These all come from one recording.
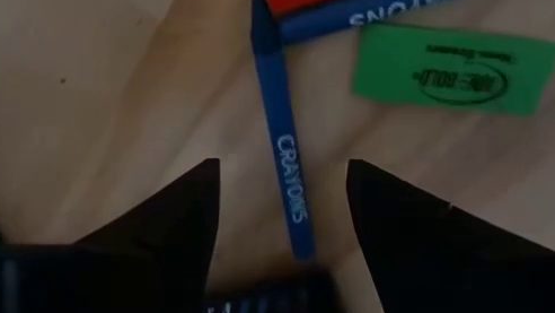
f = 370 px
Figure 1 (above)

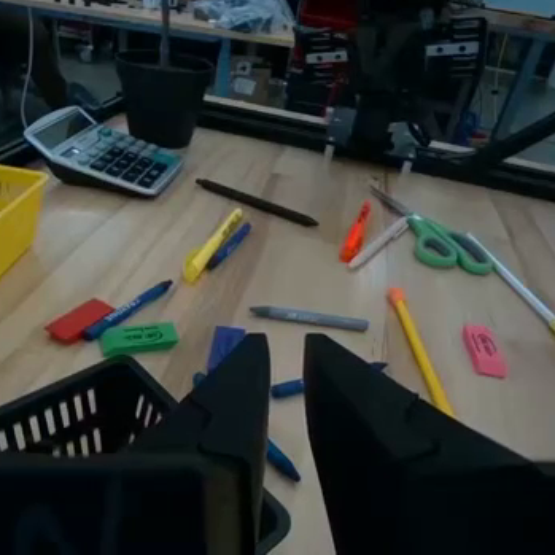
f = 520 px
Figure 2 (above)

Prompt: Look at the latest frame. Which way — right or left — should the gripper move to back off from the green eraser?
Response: right

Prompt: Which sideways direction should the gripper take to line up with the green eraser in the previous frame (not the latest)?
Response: right

